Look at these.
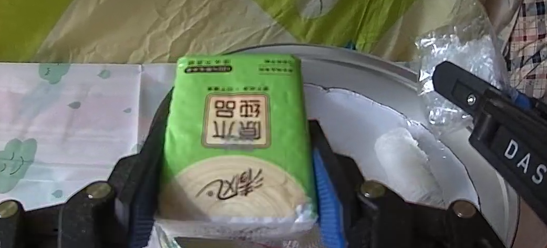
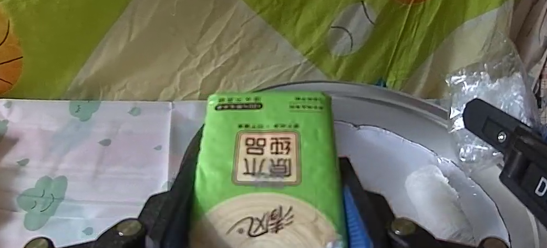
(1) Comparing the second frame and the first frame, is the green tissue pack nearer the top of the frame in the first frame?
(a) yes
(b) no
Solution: a
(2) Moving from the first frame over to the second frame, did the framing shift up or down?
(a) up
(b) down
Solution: a
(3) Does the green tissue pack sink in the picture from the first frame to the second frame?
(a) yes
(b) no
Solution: a
